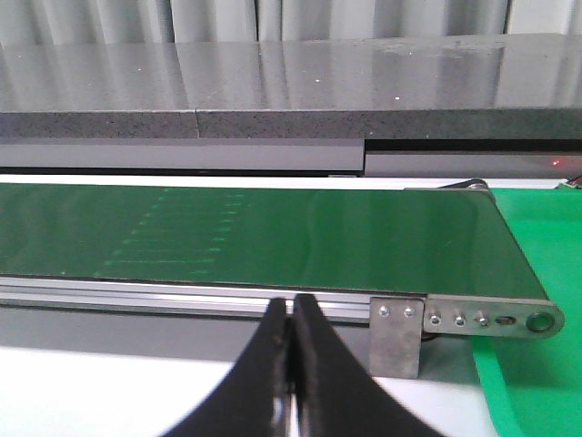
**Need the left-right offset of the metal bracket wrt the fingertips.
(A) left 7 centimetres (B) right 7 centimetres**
B

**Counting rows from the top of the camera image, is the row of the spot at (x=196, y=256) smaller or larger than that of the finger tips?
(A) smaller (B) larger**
A

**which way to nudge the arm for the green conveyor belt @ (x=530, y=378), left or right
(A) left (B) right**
B

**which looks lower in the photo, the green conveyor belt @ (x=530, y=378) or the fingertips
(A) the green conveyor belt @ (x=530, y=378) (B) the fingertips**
A

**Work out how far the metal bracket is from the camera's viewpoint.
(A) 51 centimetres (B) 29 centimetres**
B

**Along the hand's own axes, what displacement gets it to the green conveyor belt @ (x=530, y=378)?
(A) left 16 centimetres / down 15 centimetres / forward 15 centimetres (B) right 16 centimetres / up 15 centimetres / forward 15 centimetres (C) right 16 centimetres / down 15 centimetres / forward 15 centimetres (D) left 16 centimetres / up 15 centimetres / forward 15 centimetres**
C

